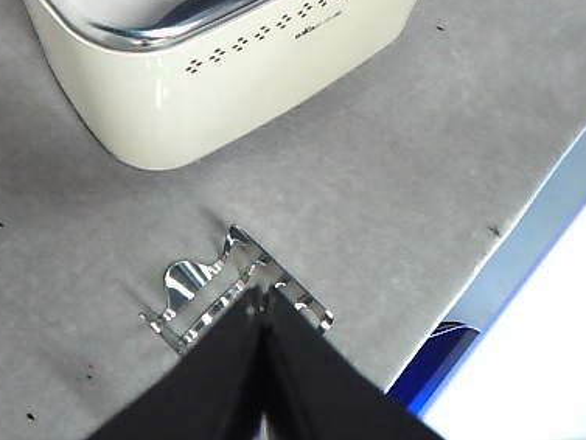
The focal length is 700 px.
- What's the depth of pixel (320, 118) in this frame, in centimeters?
- 50.5cm
- Find the depth of pixel (92, 87). Measure in centimeters.
- 36.6cm
- dist pixel (266, 168) to the rack at (196, 303), in centimeters?
- 10.5cm
- In this picture, how far from the camera is the rack at (196, 303), in centimeters?
- 45.5cm
- Find out if pixel (266, 168) is farther than 20cm from the camera
(yes/no)
- Yes
